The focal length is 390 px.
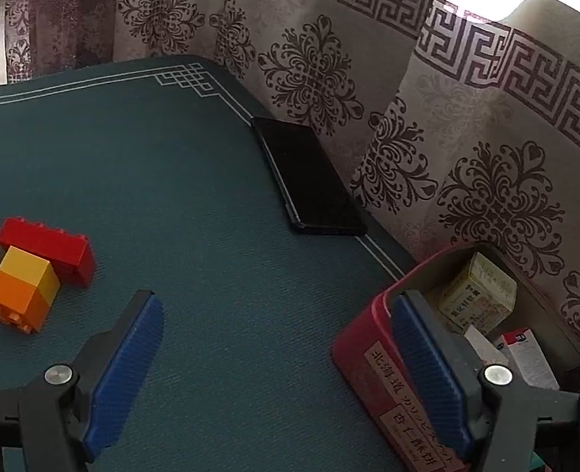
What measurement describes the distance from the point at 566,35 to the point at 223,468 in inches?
13.85

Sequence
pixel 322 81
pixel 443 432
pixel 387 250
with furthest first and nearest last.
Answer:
pixel 322 81 > pixel 387 250 > pixel 443 432

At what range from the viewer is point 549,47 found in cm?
20.8

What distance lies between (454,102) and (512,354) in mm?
201

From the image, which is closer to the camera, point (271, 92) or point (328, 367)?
point (328, 367)

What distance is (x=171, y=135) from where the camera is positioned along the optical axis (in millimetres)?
365

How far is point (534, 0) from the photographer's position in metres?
0.195

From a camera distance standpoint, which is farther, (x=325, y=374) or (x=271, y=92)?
(x=271, y=92)

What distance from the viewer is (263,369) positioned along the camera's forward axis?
0.769 feet

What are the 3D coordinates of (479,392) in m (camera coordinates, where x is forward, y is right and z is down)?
(0.071, 0.040, 0.034)

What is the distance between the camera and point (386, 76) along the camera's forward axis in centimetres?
32.8

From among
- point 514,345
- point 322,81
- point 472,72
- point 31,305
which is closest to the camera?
point 31,305

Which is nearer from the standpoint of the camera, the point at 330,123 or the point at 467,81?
the point at 467,81

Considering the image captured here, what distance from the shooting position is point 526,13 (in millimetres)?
202

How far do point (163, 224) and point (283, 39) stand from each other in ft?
0.807

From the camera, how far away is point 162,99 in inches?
16.04

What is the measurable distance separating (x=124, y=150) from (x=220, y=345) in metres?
0.206

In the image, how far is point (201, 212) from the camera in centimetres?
30.7

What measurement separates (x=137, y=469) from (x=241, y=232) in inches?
7.54

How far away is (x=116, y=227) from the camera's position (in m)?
0.273

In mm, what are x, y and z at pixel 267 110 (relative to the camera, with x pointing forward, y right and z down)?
(447, -26, -150)

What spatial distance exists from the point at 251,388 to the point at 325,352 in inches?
2.23

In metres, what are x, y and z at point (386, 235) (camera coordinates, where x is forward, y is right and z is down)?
(0.361, 0.092, 0.000)
